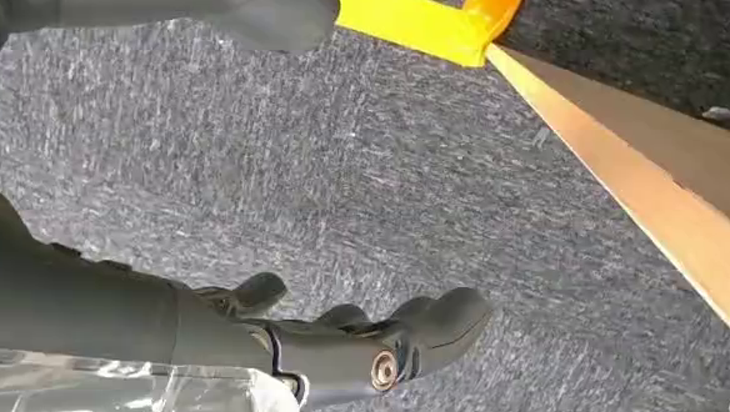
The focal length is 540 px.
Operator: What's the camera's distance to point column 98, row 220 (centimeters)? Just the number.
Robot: 78.4
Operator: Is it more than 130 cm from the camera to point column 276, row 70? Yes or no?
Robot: no
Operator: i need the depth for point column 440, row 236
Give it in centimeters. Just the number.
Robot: 72.9
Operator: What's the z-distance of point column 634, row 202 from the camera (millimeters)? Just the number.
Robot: 153
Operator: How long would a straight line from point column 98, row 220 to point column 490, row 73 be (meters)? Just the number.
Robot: 0.590
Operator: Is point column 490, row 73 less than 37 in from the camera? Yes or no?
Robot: yes
